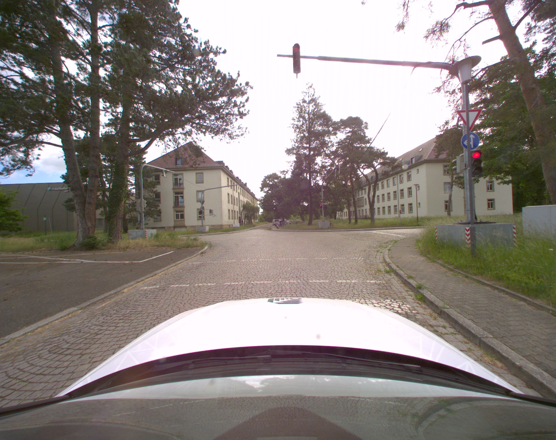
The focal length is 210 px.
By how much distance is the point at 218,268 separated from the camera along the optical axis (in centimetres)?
709

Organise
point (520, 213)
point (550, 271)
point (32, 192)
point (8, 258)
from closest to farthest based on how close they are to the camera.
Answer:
point (550, 271), point (520, 213), point (8, 258), point (32, 192)

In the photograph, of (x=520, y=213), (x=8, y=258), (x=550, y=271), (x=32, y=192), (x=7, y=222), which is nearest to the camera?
(x=550, y=271)

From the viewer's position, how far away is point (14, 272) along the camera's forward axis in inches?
282

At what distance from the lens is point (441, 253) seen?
6538 millimetres

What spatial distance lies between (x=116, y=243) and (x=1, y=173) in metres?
8.69

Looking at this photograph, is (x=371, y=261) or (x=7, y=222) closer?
(x=371, y=261)

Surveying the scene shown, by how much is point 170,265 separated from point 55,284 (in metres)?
2.97

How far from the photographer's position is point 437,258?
6.56 metres

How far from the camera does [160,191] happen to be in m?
40.0

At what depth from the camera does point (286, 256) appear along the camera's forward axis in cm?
864

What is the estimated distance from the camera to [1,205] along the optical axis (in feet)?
91.1

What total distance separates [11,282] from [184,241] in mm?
8485

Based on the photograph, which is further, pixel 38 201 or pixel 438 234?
pixel 38 201

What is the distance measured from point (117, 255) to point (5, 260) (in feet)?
13.7

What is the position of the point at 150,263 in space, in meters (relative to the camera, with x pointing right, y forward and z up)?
(-5.31, 8.39, -1.77)

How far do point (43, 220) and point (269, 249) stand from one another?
2103 inches

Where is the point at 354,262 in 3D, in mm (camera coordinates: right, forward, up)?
(2589, 7396, -1513)

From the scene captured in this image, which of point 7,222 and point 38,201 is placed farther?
point 38,201

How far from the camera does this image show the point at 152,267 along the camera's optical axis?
7.76 m

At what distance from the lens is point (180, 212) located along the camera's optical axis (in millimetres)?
43251

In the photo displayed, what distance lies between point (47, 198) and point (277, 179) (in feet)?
150

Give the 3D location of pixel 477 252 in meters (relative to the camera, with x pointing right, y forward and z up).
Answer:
(4.96, 5.28, -0.84)
